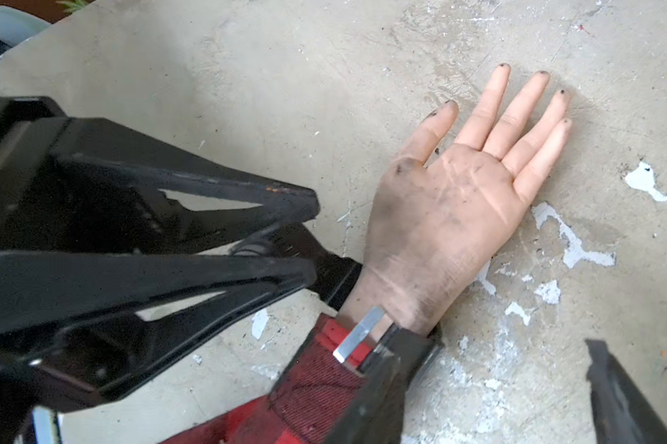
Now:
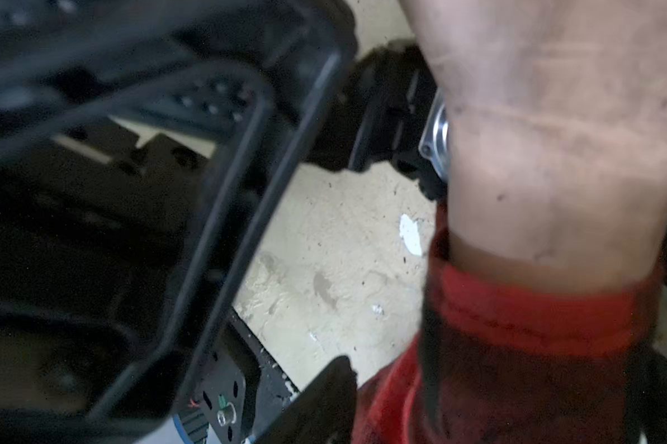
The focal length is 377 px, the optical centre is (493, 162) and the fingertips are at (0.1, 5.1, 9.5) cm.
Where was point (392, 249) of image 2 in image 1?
[241, 328]
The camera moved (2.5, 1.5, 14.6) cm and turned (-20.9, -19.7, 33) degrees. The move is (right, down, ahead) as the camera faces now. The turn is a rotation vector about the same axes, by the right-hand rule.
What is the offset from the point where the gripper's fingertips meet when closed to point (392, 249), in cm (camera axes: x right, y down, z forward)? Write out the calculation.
Same point in image 1: (241, 328)
Lens distortion: small, but non-square pixels can throw off triangulation
Estimated depth: about 17.0 cm
Right of the camera: about -4.5 cm
Down from the camera: about 3.7 cm
From the fingertips = (right, down, depth) - fingertips = (-4.5, 3.7, 17.0) - (0.1, 5.1, 9.5) = (-4.6, -1.4, 7.5) cm
Between the fingers? no
